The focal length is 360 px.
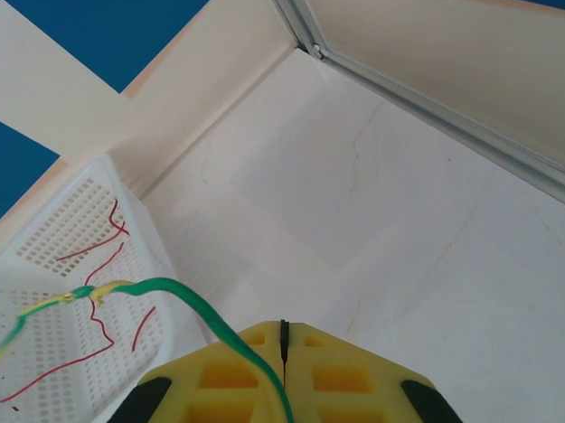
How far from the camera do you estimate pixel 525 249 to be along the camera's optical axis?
290mm

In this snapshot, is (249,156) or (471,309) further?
(249,156)

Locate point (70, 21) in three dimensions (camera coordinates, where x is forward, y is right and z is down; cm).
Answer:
(41.9, -25.3, -22.7)

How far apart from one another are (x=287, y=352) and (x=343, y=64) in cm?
51.3

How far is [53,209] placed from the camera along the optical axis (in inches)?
19.98

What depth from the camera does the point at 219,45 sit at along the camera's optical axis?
0.53m

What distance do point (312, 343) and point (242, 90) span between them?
562 millimetres

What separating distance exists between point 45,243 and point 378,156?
49.3cm

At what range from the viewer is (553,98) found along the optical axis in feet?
0.93

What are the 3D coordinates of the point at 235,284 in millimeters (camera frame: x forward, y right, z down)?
(416, -55, 85)

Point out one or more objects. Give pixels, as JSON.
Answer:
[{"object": "yellow-green cable", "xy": [190, 301]}]

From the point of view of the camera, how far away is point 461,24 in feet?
1.00

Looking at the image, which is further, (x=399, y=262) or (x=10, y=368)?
(x=10, y=368)

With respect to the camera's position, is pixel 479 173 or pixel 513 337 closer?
pixel 513 337

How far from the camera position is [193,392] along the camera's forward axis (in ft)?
0.20

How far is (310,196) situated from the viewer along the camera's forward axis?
0.42 metres

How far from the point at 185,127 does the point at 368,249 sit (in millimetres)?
373

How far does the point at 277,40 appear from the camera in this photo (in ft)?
1.87
